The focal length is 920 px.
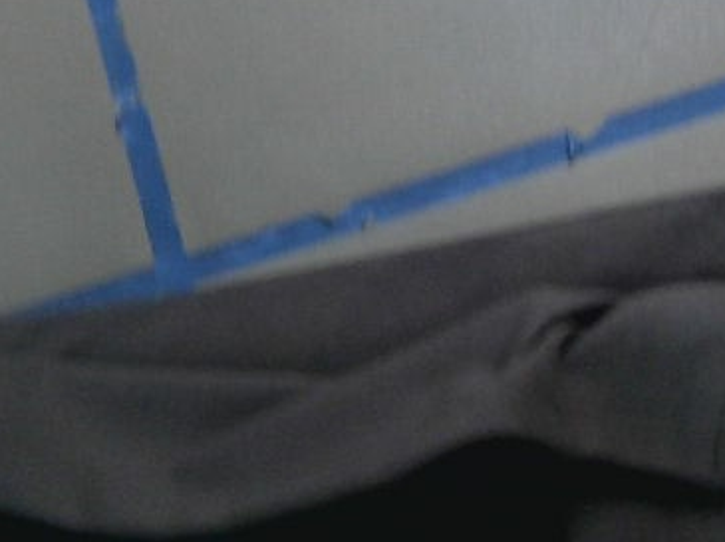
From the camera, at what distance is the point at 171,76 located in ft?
0.97

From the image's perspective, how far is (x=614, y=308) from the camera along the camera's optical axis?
245mm

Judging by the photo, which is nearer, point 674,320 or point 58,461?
point 674,320

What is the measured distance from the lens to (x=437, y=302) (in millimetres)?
262

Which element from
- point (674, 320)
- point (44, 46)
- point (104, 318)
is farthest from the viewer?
point (44, 46)

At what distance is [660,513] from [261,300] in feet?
0.41

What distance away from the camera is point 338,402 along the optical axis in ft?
0.84

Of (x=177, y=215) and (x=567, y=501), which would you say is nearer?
(x=567, y=501)

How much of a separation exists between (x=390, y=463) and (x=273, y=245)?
0.244 ft

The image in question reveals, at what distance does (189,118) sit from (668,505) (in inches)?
7.16

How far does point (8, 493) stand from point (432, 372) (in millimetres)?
122

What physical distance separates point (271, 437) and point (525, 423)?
2.77 inches

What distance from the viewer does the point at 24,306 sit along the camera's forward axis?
288 millimetres

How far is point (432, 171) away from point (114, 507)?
130mm

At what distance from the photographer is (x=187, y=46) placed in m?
0.30

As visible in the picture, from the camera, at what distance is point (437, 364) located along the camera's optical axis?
0.832 feet

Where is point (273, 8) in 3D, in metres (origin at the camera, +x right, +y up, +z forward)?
(-0.028, 0.083, 0.294)

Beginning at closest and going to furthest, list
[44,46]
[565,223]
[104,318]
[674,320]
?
[674,320], [565,223], [104,318], [44,46]

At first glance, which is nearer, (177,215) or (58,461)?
(58,461)

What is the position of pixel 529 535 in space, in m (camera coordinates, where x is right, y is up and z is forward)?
(0.045, -0.071, 0.243)

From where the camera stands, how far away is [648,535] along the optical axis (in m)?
0.24

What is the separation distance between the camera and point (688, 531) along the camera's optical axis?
23.6 cm

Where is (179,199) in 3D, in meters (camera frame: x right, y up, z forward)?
(-0.056, 0.022, 0.286)
